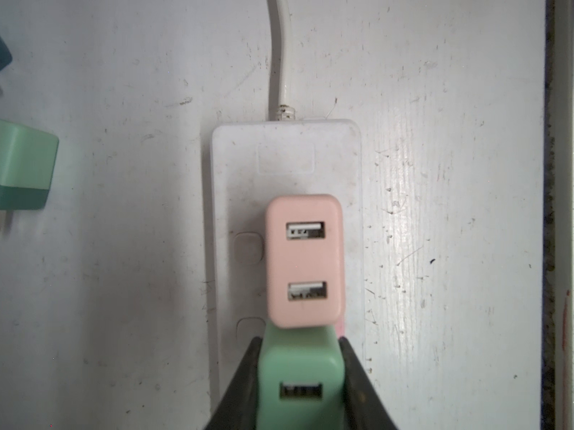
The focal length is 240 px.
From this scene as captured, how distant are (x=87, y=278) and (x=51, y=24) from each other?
15.0cm

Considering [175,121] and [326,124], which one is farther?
[175,121]

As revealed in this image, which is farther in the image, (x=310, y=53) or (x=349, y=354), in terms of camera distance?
(x=310, y=53)

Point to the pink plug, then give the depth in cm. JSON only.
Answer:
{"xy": [304, 261], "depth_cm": 7.8}

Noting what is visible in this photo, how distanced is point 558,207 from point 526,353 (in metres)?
0.093

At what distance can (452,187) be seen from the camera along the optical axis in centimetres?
14.9

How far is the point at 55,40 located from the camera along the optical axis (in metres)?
0.156

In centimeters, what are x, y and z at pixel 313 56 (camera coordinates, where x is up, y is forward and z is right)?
(9.3, 14.9, 1.7)

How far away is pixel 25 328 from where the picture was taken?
0.544 ft

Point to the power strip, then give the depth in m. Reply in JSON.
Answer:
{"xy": [286, 156], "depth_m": 0.123}

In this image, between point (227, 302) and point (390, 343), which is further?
point (390, 343)

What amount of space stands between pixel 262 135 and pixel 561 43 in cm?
20.1

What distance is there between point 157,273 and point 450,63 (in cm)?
22.5

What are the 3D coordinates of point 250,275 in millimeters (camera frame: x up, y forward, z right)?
(-29, 127, -18)

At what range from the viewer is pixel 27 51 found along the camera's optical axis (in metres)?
0.157

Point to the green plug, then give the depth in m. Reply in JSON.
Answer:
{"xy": [299, 372], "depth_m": 0.070}

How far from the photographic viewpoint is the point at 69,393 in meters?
0.167

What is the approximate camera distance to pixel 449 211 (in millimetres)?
150

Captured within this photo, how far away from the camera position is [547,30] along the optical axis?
145mm

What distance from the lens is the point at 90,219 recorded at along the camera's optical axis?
0.161 meters
